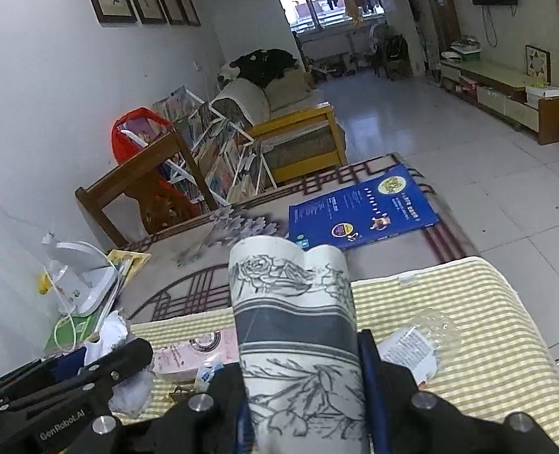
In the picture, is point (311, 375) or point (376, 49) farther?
point (376, 49)

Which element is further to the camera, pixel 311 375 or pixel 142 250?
pixel 142 250

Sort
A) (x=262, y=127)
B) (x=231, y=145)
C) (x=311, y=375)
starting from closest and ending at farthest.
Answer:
(x=311, y=375) → (x=231, y=145) → (x=262, y=127)

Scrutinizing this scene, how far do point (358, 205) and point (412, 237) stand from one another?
0.137 meters

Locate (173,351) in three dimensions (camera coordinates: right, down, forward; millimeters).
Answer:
(-140, 157, 389)

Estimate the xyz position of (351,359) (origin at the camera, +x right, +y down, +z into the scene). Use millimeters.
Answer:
(22, 40, 94)

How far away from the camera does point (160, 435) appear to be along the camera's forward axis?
0.063 meters

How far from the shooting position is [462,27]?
111.07 inches

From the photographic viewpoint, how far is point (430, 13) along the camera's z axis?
3.347 m

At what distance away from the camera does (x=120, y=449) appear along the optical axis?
0.059m

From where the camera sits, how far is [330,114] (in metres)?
1.960

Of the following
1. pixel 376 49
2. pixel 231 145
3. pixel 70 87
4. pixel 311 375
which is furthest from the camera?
pixel 376 49

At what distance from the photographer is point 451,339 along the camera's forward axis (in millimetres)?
279

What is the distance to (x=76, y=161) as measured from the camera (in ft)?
2.992

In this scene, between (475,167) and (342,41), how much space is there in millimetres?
3915

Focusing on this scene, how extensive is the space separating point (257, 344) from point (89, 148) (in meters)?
1.153

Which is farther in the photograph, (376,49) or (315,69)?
(315,69)

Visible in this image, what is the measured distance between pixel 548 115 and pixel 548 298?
1589 millimetres

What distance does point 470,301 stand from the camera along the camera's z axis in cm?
35.0

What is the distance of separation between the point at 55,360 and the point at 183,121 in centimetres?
145.1

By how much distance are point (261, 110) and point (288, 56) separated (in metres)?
1.046

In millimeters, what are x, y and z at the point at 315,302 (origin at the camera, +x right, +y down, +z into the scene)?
(12, 24, 104)

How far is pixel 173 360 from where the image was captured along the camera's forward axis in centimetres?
38.5
